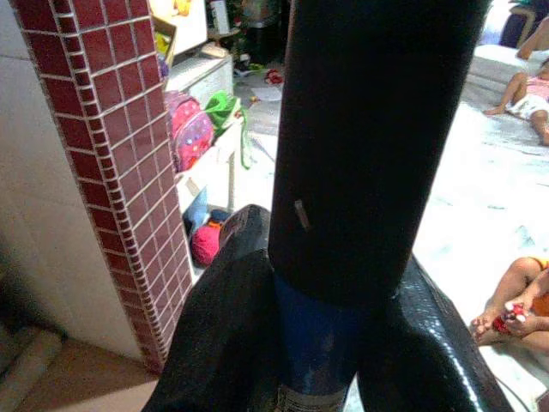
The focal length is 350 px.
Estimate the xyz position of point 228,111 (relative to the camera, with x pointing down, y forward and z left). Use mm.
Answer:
(-271, 1037, 133)

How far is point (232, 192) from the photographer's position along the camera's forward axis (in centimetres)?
123.6

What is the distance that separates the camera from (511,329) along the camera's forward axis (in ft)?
2.991

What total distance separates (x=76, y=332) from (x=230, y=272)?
104.0 cm

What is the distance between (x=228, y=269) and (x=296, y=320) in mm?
15

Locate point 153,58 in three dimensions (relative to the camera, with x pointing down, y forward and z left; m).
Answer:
(-0.233, 0.563, 0.195)

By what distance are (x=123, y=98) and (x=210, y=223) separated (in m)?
0.757

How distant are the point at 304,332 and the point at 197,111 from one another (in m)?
0.931

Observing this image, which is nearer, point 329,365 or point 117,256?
point 329,365

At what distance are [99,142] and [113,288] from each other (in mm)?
351

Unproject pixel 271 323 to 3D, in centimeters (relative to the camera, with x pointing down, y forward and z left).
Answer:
(2.2, 6.2, 0.0)

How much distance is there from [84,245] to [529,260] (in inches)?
44.56

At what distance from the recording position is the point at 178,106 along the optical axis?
0.872 metres

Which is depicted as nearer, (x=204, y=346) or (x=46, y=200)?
(x=204, y=346)

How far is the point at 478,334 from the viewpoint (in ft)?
3.131

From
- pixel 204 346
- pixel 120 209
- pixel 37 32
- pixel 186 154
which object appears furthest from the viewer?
pixel 186 154

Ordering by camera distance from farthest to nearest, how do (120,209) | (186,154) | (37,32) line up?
1. (186,154)
2. (120,209)
3. (37,32)

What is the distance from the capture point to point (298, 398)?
7.3 cm

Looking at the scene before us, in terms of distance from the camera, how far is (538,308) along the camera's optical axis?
928 millimetres

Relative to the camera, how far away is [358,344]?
6.5 cm

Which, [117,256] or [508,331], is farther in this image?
[508,331]

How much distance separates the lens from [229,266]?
0.065 m

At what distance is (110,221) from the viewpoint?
0.577 metres
